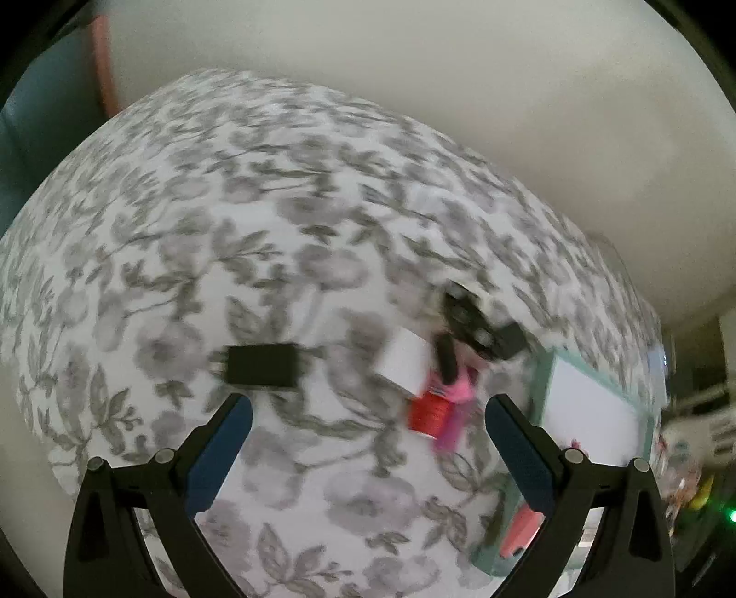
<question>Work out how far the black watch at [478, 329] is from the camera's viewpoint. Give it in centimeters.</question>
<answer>19.0</answer>
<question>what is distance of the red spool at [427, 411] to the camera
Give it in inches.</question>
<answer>8.1</answer>
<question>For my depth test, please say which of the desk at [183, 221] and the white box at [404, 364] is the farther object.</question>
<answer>desk</answer>
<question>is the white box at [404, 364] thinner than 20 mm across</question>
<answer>No</answer>
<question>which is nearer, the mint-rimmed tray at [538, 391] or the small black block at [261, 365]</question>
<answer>small black block</answer>
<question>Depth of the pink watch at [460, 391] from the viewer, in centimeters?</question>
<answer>18.6</answer>
